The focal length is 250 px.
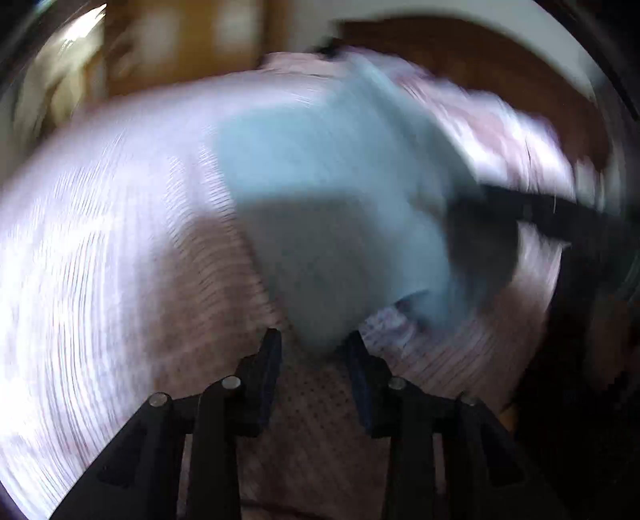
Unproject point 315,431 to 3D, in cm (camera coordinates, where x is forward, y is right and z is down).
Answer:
(9.2, 0.1, 6.9)

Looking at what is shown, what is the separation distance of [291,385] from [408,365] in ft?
0.195

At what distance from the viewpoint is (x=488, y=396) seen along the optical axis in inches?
3.85

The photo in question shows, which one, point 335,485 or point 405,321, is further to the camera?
point 405,321

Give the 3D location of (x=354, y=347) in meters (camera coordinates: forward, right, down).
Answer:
(0.100, 0.018, 0.031)

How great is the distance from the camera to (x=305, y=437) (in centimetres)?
9.0

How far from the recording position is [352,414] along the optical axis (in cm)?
9.8

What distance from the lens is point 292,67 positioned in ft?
3.334

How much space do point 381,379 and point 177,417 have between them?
70 mm

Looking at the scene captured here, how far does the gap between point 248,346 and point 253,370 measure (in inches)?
1.33

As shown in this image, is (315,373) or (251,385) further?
(315,373)

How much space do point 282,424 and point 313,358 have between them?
35 millimetres

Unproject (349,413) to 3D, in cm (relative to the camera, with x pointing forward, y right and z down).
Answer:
(9.9, 1.7, 6.3)

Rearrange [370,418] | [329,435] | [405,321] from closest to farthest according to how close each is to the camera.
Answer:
[370,418]
[329,435]
[405,321]

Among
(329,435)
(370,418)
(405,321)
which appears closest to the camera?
(370,418)

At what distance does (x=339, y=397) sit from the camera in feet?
0.339

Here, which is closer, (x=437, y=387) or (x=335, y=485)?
(x=335, y=485)

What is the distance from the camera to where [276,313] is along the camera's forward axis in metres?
0.127

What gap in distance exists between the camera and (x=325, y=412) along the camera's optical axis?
98 millimetres

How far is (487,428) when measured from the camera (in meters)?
0.049

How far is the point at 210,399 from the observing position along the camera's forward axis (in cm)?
6.4

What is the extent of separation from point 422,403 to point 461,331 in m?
0.079

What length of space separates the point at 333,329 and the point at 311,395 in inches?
1.32
